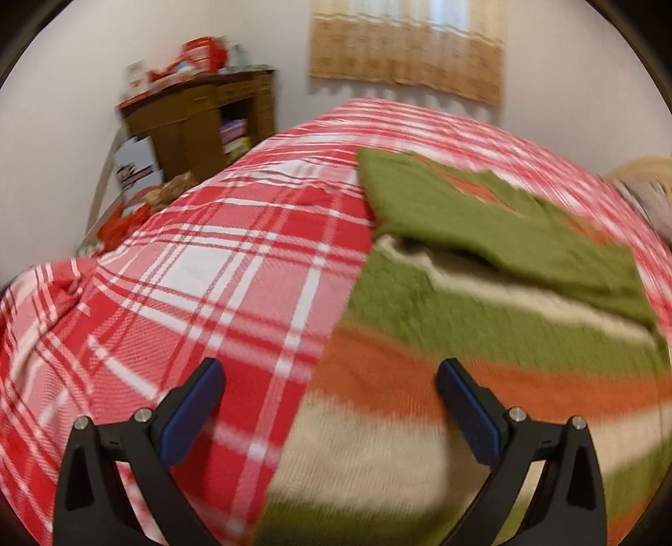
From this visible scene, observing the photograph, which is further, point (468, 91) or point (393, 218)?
point (468, 91)

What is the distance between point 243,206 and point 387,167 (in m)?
0.145

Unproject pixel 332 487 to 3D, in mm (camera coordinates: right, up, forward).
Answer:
(1, -75, 75)

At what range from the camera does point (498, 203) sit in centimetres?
26.2

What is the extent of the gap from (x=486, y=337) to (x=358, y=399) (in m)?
0.082

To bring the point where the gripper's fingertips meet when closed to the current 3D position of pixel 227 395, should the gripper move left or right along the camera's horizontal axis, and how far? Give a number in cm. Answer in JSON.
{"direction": "left", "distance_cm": 4.6}

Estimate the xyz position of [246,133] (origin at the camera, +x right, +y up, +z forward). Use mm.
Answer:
(-668, 1235, 1726)

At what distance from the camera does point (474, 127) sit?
0.732 m

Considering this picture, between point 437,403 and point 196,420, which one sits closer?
point 196,420

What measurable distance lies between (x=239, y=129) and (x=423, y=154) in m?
1.755

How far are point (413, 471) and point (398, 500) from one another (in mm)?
14

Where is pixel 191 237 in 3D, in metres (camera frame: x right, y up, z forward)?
(-0.110, 0.040, 0.182)

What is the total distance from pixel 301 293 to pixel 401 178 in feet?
0.515

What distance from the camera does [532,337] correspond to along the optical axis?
121 millimetres

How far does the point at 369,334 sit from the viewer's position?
11.9cm

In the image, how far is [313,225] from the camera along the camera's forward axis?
18.5 cm

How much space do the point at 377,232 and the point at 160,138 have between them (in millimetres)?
1620

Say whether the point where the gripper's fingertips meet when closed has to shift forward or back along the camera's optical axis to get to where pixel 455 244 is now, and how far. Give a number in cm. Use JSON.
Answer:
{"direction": "forward", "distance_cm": 2.6}

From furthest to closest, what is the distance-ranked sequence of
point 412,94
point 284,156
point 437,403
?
point 412,94 > point 284,156 > point 437,403

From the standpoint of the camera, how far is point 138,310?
0.434 ft

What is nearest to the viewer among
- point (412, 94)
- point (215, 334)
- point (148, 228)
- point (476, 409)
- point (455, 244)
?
point (476, 409)

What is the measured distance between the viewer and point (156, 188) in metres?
1.199

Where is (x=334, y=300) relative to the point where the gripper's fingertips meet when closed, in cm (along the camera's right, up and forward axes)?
(0.3, 2.8, 1.0)

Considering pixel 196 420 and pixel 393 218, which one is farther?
pixel 393 218

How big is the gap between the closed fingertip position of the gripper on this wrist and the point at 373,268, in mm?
54

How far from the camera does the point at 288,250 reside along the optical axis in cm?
16.7

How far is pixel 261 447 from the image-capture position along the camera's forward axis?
89 mm
